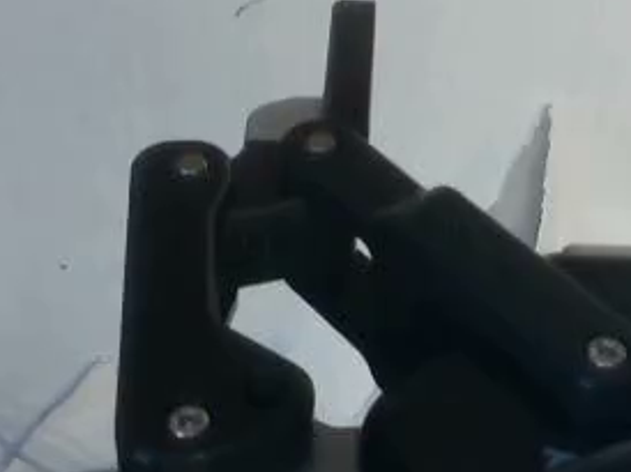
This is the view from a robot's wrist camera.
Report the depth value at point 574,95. 66.5 cm
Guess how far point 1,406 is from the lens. 87.6 cm
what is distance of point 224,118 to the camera 69.6 cm
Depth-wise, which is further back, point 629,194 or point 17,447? point 17,447
